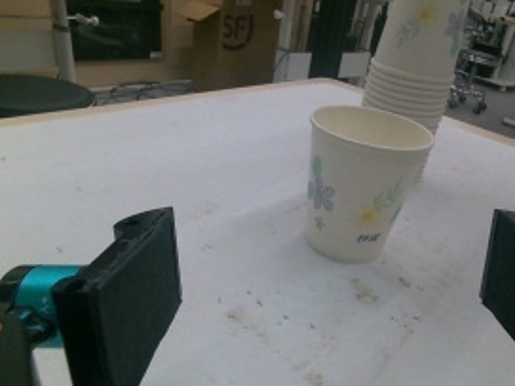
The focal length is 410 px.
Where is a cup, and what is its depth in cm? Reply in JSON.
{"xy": [354, 185], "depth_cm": 22.5}
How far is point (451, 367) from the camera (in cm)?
20.0
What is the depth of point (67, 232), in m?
0.244
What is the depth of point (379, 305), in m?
0.231
